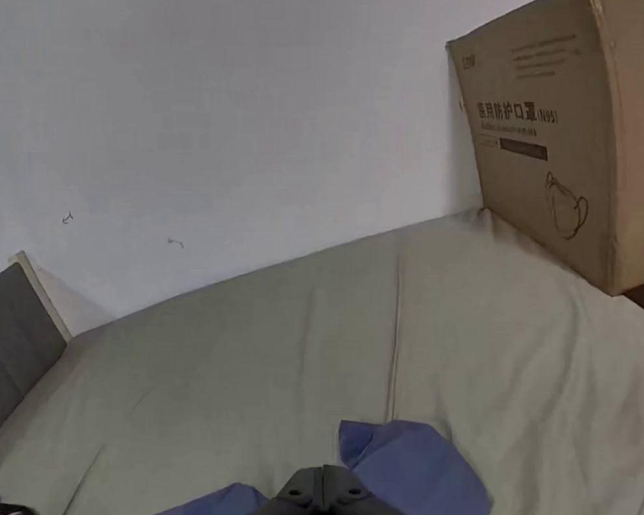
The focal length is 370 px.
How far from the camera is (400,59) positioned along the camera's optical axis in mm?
926

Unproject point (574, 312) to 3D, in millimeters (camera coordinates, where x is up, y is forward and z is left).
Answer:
(-70, 488, -395)

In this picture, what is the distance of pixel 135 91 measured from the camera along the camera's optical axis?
0.926 metres

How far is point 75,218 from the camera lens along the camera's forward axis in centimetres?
104.4

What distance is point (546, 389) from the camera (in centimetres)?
37.6

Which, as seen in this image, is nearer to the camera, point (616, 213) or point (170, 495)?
point (170, 495)

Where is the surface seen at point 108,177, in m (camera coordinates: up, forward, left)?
(0.267, 1.007, 0.647)

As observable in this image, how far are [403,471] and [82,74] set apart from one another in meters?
1.253

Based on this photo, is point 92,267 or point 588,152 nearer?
point 588,152

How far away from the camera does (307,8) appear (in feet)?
2.863

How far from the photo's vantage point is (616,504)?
0.701 ft

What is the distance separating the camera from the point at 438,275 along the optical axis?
72.9 cm

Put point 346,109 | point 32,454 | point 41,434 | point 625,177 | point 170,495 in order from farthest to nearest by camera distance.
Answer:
point 346,109, point 41,434, point 32,454, point 625,177, point 170,495

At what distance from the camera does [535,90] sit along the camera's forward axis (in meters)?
0.589

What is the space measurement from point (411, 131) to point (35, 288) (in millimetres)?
1350

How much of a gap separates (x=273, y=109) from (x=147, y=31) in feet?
1.463

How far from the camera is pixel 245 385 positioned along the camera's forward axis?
577 millimetres

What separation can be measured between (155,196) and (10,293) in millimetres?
612

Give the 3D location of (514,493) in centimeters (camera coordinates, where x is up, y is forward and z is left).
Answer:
(-21.8, 27.4, -18.9)

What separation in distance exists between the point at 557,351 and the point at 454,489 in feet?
0.865

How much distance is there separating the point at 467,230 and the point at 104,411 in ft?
3.108

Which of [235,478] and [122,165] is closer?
[235,478]

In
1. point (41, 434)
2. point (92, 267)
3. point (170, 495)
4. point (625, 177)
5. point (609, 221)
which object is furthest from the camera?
point (92, 267)
